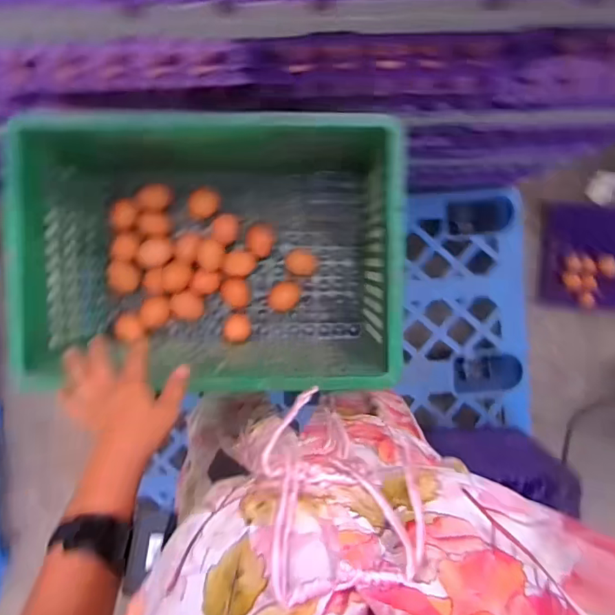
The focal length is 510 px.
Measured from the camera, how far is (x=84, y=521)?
0.45 m

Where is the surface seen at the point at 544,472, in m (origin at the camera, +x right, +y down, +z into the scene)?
(0.489, 0.339, 1.056)

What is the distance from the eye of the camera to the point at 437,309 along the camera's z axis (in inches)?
54.34

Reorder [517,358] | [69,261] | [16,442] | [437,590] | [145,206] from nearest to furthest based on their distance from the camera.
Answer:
1. [437,590]
2. [69,261]
3. [145,206]
4. [517,358]
5. [16,442]

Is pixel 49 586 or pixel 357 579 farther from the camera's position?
pixel 49 586

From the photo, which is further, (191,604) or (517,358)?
(517,358)

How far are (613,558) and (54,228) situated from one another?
2.242 feet

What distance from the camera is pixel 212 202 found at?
781mm

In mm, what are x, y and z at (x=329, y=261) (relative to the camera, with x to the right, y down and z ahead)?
(37, -76, 830)

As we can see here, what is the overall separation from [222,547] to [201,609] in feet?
0.11

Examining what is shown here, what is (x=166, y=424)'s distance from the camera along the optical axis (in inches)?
21.45

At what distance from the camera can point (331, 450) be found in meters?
0.51

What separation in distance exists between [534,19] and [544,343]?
3.987ft

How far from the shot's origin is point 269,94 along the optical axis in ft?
2.10

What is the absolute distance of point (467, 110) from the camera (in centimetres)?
70.4

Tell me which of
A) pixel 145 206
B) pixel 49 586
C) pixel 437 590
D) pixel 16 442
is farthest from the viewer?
pixel 16 442

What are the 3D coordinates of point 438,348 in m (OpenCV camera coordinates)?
(0.355, 0.110, 1.379)

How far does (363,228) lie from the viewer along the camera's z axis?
2.635 ft

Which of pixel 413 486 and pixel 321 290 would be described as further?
pixel 321 290

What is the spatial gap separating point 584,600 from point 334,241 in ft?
2.08

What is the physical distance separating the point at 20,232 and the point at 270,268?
36.0cm

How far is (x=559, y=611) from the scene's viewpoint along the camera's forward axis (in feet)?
0.77

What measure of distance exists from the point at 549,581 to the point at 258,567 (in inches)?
5.74
